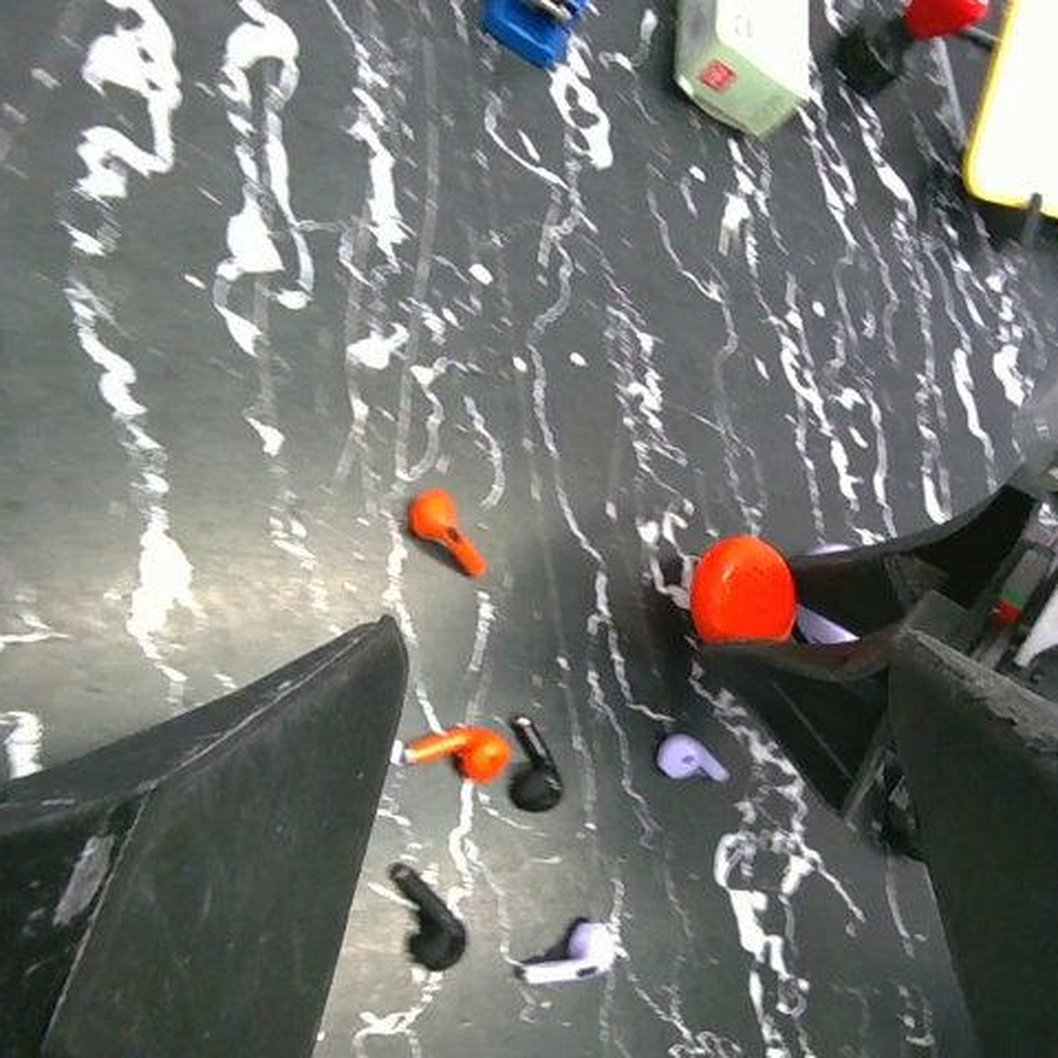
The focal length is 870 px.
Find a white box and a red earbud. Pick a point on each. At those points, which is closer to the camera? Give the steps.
White box: at (743, 49), depth ≈ 37.5 cm
Red earbud: at (483, 754), depth ≈ 27.8 cm
Depths: 27.8 < 37.5
Answer: red earbud
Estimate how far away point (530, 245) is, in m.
0.34
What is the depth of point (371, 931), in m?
0.26
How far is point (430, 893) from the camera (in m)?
0.27
